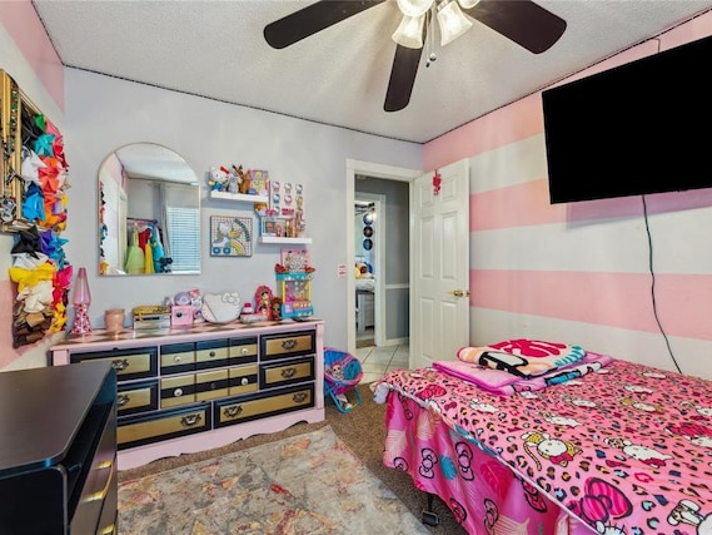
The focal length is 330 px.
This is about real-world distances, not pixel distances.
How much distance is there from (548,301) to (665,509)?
190 centimetres

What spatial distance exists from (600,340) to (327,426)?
6.45 ft

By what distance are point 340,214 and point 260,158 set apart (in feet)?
2.84

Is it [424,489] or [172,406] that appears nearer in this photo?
[424,489]

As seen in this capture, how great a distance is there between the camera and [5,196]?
1228 millimetres

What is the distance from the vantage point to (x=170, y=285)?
2410 mm

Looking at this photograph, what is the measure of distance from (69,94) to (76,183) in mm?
569

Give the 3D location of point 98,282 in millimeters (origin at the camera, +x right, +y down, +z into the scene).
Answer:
(-1744, 102, 2171)

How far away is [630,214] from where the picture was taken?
6.93 ft

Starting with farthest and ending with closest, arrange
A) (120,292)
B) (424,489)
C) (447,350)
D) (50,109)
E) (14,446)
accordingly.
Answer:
(447,350) > (120,292) > (50,109) > (424,489) > (14,446)

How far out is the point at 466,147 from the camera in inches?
124

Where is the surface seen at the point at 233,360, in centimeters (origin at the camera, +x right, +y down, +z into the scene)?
(-84, 63, 222)

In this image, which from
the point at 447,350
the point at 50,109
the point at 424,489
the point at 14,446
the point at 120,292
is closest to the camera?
the point at 14,446

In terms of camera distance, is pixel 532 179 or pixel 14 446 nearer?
pixel 14 446

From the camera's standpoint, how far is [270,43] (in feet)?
4.65

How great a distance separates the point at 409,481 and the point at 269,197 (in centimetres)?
225

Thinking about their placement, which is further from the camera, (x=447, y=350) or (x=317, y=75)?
(x=447, y=350)

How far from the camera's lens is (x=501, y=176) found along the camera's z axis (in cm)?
283

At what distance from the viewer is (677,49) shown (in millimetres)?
1686

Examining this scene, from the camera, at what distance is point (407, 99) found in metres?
1.89

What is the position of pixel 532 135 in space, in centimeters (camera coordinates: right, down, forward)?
(134, -100, 260)

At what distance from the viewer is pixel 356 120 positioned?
301cm

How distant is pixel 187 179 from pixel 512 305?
108 inches
